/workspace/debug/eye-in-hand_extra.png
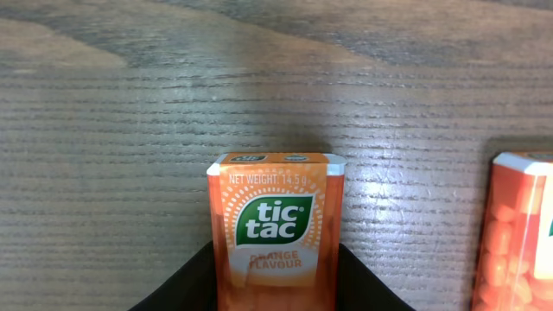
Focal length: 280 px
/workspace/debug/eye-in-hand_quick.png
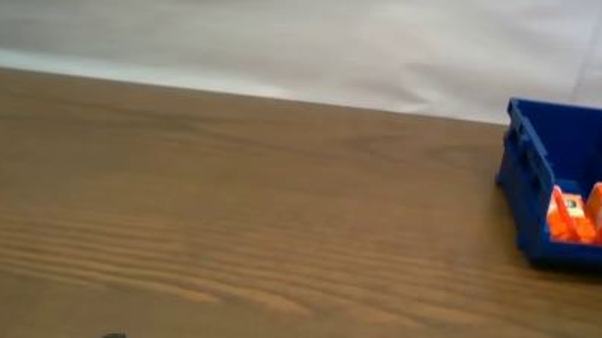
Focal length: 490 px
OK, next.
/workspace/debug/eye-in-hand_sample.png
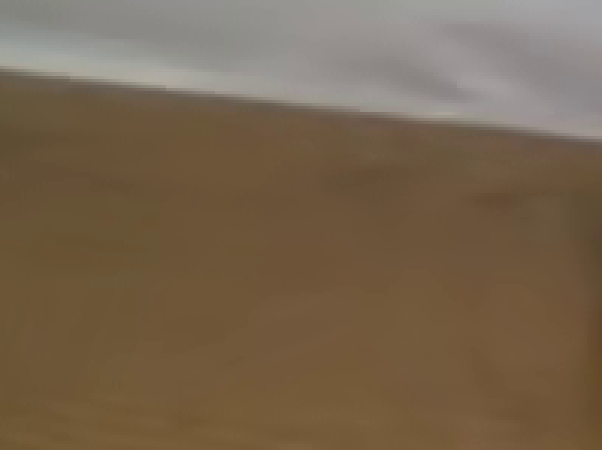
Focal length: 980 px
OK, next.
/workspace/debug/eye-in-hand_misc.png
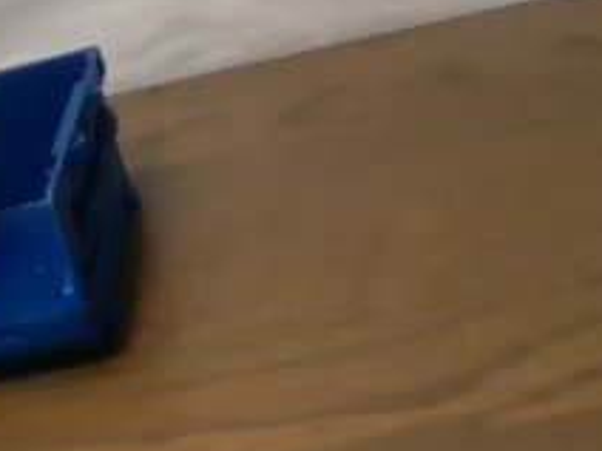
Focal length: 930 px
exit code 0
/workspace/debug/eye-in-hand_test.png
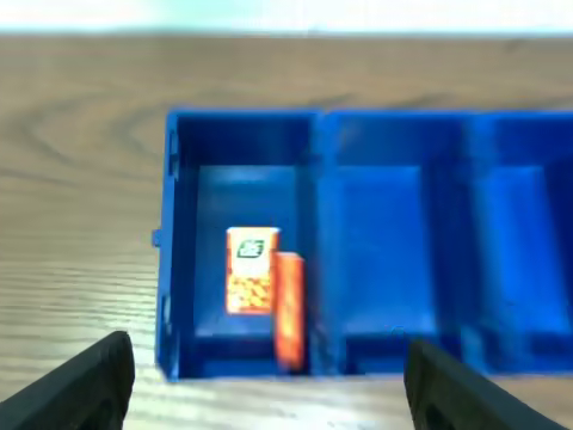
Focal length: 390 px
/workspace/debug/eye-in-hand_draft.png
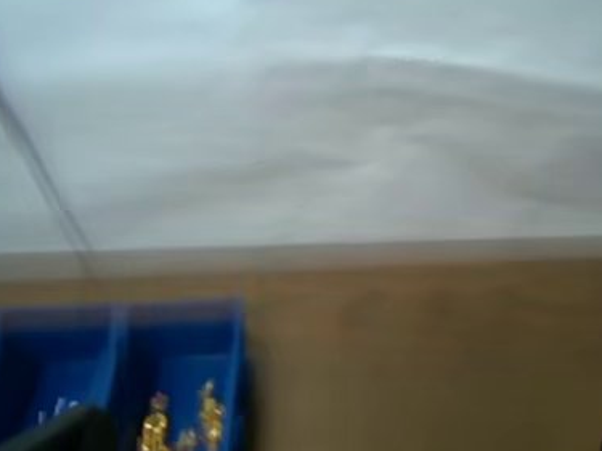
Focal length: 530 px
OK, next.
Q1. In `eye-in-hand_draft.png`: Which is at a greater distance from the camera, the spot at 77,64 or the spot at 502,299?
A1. the spot at 502,299

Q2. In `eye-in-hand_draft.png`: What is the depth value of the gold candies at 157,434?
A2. ~432 mm

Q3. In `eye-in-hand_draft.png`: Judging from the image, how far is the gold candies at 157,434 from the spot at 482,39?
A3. ~401 mm

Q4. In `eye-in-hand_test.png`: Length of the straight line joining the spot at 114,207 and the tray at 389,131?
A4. ~211 mm

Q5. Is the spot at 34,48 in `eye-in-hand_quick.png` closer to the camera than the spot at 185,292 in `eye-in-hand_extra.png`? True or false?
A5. false

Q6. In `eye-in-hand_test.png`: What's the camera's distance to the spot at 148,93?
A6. ~320 mm

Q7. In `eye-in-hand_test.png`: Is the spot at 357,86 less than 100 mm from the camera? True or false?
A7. false

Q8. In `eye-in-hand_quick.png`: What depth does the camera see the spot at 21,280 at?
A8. ~343 mm

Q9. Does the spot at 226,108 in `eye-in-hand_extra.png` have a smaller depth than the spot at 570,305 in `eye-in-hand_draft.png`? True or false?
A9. true

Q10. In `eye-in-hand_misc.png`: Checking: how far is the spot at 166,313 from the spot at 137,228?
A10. ~78 mm

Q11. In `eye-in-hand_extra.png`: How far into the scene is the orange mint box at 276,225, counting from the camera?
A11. ~76 mm

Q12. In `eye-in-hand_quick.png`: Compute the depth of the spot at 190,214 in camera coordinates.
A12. ~411 mm

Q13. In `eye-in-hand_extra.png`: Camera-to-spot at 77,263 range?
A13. ~98 mm

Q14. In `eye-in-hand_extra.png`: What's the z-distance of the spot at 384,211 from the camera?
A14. ~93 mm

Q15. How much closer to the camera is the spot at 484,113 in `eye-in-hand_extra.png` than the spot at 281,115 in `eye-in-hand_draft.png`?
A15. 347 mm

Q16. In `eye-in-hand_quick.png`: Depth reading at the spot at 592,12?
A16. ~491 mm

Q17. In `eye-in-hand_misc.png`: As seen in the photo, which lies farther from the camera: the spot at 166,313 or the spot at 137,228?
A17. the spot at 137,228

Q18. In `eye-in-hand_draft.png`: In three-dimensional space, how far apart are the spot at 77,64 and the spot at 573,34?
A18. ~370 mm

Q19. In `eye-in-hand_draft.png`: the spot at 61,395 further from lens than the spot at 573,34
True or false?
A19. true

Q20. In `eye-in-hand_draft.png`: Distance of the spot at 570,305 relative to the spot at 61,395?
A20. ~480 mm

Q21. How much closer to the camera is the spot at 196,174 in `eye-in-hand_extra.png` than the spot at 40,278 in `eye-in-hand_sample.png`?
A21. 340 mm

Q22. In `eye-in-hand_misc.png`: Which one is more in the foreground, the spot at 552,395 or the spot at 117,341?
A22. the spot at 552,395

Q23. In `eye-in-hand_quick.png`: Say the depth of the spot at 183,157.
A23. ~493 mm

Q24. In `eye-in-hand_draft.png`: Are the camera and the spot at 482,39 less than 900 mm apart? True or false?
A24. true

